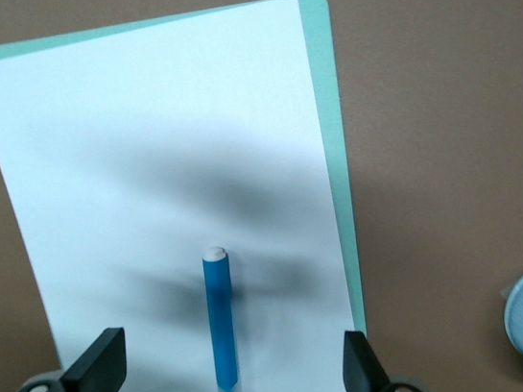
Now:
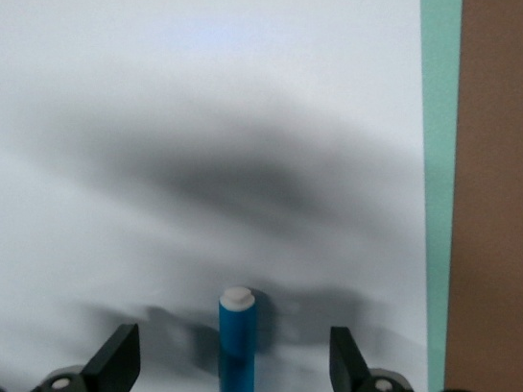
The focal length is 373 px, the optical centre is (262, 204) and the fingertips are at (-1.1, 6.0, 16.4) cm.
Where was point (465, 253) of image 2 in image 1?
[363, 212]
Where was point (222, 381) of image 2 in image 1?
[210, 313]
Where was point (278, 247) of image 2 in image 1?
[240, 219]
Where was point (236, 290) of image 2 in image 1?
[213, 249]
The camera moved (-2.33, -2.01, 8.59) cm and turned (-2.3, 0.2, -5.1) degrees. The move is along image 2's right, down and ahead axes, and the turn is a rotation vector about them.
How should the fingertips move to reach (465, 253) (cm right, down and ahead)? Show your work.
Same point in image 1: (363, 212)
Lens distortion: small
With the camera's turn undone = (363, 212) rotated by (2.3, -0.2, 5.1) degrees = (361, 206)
Shift in x = 361 - 465 = -104 px
Pixels from centre = 361 - 262 = 99 px
Depth = (focal length × move right - pixels from centre × move ahead) / shift = (373 × (-2.33) - 99 × 8.59) / (-104) = (-869.09 - 850.41) / (-104) = -1719.5 / (-104) = 16.5 cm
Right of the camera = (x - centre x) × depth / focal length = (465 - 262) × 16.5 / 373 = 9.0 cm
Down from the camera = (y - centre y) × depth / focal length = (253 - 204) × 16.5 / 373 = 2.2 cm
Offset = (right, down, depth) - fingertips = (9.0, 2.2, 16.5) - (-1.1, 6.0, 16.4) = (10.1, -3.8, 0.1) cm
If I closed now, would that point be between the fingertips? no
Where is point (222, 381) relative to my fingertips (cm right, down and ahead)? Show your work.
Same point in image 1: (210, 313)
Lens distortion: small
With the camera's turn undone = (210, 313) rotated by (2.3, -0.2, 5.1) degrees = (201, 292)
Shift in y = 292 - 381 = -89 px
Pixels from centre = 292 - 204 = 88 px
Depth = (focal length × move down - pixels from centre × move ahead) / shift = (373 × (-2.01) - 88 × 8.59) / (-89) = (-749.73 - 755.92) / (-89) = -1505.65 / (-89) = 16.9 cm
Right of the camera ≈ -1.9 cm
Down from the camera ≈ 8.2 cm
Offset = (right, down, depth) - fingertips = (-1.9, 8.2, 16.9) - (-1.1, 6.0, 16.4) = (-0.8, 2.2, 0.5) cm
If I closed now, would that point be between the fingertips? no
